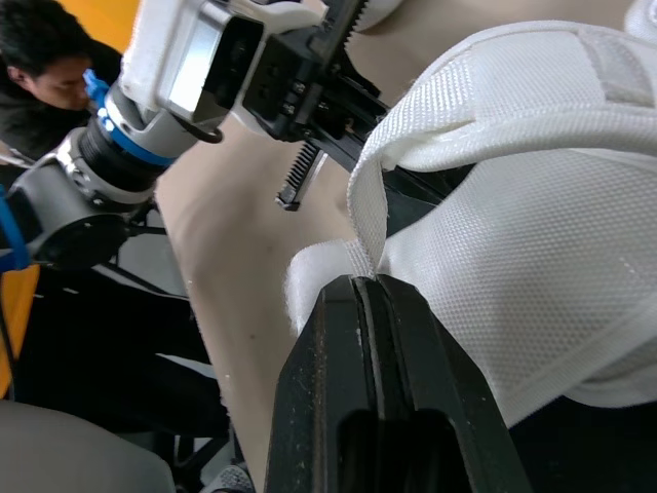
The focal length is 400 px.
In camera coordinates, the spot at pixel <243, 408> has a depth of 25.9cm.
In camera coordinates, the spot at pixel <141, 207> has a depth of 30.5cm.
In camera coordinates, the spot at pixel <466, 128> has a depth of 7.5cm.
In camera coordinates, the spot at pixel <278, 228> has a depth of 29.5cm.
